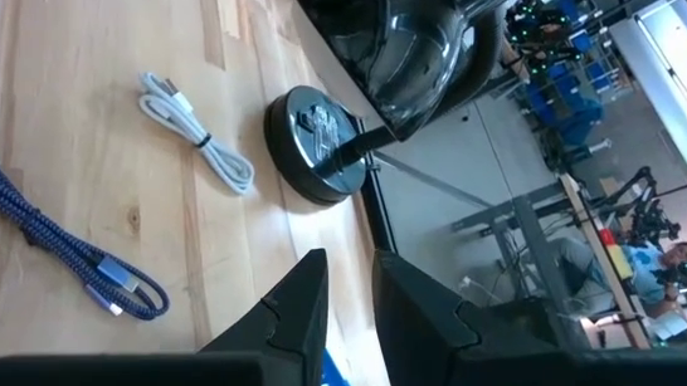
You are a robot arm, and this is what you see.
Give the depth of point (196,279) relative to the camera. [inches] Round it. By my estimate, point (196,279) is 11 inches from the camera.
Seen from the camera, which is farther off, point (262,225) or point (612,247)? Of point (262,225) and point (612,247), the one with the larger depth is point (612,247).
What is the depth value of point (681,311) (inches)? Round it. Point (681,311) has a depth from the camera of 94 inches.
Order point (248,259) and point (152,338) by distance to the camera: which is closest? From the camera's viewpoint, the closer of point (248,259) and point (152,338) is point (152,338).
